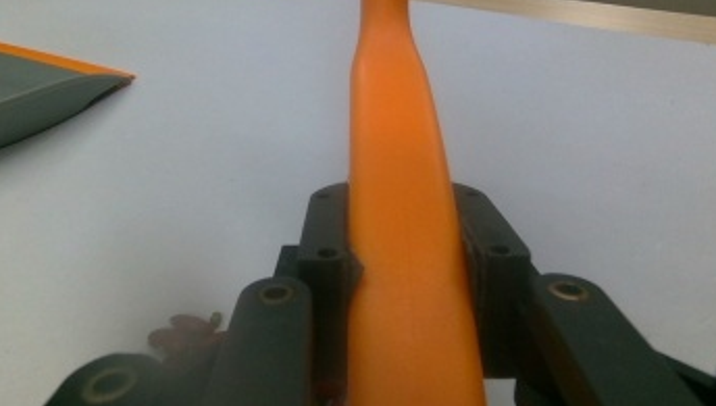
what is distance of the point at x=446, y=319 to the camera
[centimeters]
I'd say 7.5 cm.
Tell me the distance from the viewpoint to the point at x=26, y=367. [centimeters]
I'd say 14.8 cm.
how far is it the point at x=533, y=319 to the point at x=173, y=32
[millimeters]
About 328 mm apart.
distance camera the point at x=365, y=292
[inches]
Close to 3.2 in.
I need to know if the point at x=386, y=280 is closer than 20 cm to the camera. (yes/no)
yes
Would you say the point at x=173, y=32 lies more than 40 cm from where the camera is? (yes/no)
no
